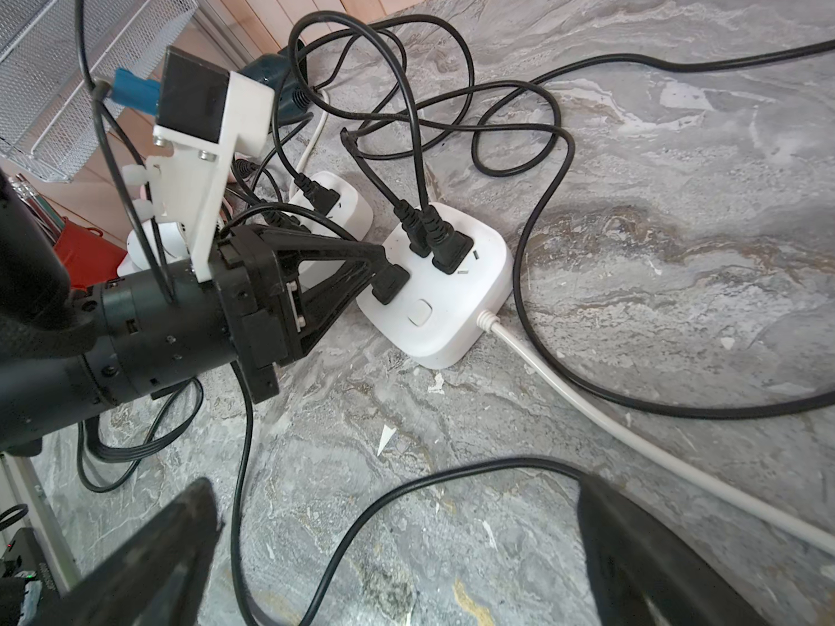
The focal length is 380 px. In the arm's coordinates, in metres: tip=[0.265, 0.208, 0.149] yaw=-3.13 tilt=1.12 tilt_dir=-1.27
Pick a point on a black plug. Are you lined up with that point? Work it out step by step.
Black plug: pixel (448, 244)
Going straight down, the gripper lands at: (536, 525)
Offset right in the image ≈ -0.016 m
Offset up in the image ≈ 0.144 m
Image right, in the arm's axes = (cos(yaw), sin(yaw)) = (cos(-3.13), sin(-3.13)) = (-1.000, -0.012)
Image up, in the arm's axes = (-sin(yaw), cos(yaw)) = (0.012, -1.000)
Move = offset right × image right + offset up × image up = -0.016 × (-1.000, -0.012) + 0.144 × (0.012, -1.000) = (0.018, -0.144) m
Goal = tip + move = (0.265, 0.208) + (0.018, -0.144) = (0.283, 0.064) m
Distance to move = √(0.018² + (-0.144)²) = 0.145 m
Lined up (within 0.02 m)? 0.145 ≥ 0.02, so no
